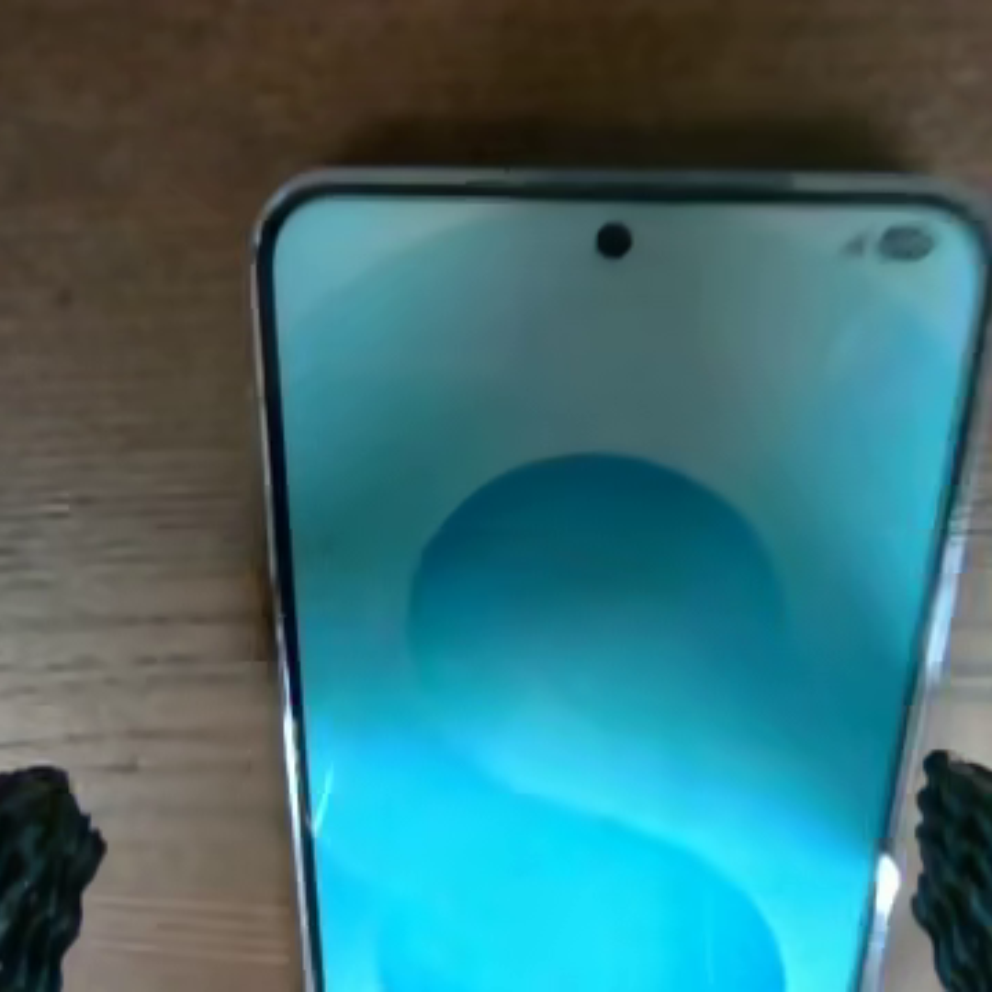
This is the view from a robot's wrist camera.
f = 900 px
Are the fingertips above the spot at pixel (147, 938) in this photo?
Yes.
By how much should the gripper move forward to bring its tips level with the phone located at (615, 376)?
0.5 inches.
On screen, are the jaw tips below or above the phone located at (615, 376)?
Below.
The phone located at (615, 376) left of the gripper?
No.
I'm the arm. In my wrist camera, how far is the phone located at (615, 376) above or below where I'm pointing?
Up by 1.7 inches.
